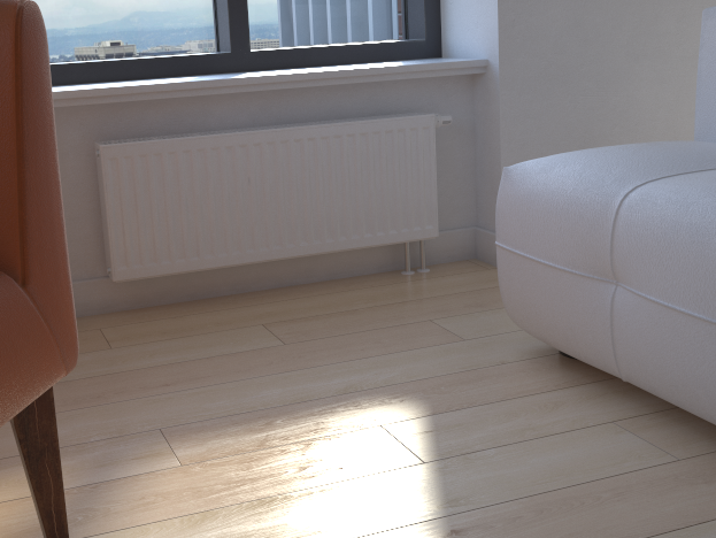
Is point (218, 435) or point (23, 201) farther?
point (218, 435)

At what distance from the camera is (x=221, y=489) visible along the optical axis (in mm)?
1671

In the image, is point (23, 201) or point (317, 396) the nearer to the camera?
point (23, 201)

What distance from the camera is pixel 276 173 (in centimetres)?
271

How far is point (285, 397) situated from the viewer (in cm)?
206

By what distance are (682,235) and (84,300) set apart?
159cm

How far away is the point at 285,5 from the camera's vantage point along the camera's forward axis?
10.0 feet

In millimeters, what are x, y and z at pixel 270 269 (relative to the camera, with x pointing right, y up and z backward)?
(-246, -1, -2862)

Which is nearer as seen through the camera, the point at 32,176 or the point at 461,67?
the point at 32,176

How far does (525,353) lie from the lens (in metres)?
2.26

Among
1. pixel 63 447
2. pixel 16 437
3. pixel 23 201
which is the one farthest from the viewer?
pixel 63 447

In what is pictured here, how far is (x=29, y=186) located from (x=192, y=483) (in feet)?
2.01

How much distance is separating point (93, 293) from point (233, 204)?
44cm

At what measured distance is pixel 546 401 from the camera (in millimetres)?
1981

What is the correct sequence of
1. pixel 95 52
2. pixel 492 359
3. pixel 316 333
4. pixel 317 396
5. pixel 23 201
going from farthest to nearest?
pixel 95 52 > pixel 316 333 > pixel 492 359 > pixel 317 396 > pixel 23 201

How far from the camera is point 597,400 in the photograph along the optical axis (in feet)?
6.49

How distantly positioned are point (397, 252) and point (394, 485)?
141 centimetres

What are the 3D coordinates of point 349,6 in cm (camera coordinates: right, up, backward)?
(-2, 82, -314)

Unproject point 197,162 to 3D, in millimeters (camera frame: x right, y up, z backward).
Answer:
(-418, 276, -2619)

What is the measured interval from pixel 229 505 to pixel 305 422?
339 millimetres

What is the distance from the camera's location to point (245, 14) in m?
2.89

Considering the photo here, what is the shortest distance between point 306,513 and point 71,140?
4.58 ft

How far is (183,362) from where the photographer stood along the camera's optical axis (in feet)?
7.51
